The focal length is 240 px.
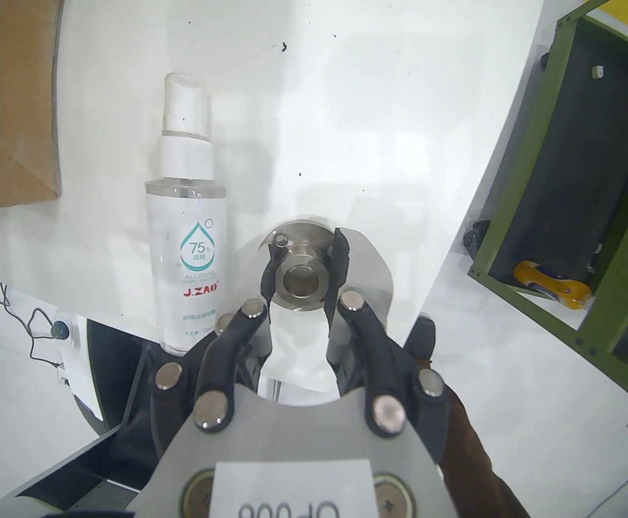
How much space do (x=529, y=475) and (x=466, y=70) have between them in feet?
5.75

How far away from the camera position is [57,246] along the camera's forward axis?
0.17m

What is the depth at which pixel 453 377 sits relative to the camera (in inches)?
34.48

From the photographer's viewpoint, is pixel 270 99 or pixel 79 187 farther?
pixel 79 187

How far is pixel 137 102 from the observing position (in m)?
0.13

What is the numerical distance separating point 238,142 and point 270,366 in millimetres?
154

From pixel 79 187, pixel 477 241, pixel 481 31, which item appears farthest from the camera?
pixel 477 241

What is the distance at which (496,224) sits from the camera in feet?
1.92

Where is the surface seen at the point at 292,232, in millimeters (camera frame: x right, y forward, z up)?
(-6, 128, 11)

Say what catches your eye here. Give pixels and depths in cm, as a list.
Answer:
- shiny metal fitting (300, 282): 11.8 cm
- white alcohol spray bottle (186, 255): 11.6 cm
- yellow bottle (550, 286): 51.8 cm

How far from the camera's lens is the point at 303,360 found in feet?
0.56

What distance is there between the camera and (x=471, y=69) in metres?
0.10

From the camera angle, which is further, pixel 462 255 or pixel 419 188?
pixel 462 255

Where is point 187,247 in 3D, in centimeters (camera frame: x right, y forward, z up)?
(-5.6, 11.5, 0.2)

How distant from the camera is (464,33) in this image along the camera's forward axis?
0.332 ft

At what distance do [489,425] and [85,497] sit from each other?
138.9 centimetres

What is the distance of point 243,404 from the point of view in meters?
0.06

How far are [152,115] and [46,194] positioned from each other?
0.09 meters
